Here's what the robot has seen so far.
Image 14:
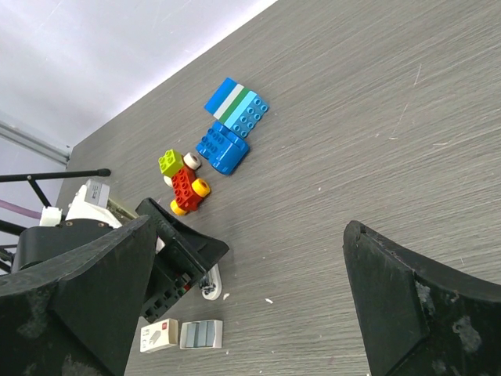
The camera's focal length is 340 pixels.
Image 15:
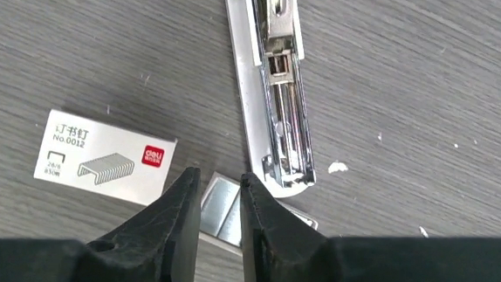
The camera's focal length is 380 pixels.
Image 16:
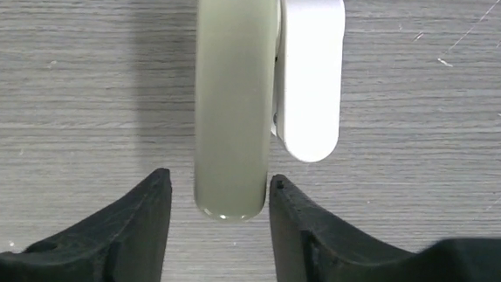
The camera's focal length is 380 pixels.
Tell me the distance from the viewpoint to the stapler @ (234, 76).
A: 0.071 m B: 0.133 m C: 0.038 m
B: 0.133 m
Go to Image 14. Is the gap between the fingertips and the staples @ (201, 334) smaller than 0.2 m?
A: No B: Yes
A: No
